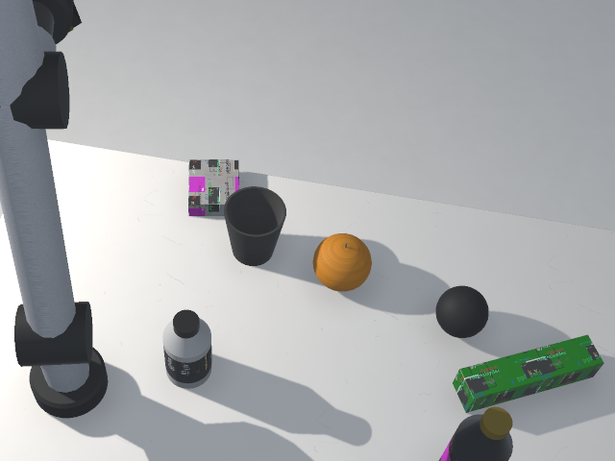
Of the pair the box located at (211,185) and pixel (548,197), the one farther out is pixel (548,197).
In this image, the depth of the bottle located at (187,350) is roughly 98.3cm.
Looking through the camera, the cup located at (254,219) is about 117.3cm away.
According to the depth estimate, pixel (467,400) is 105.1cm from the camera.
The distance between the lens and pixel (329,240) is 111.9cm.
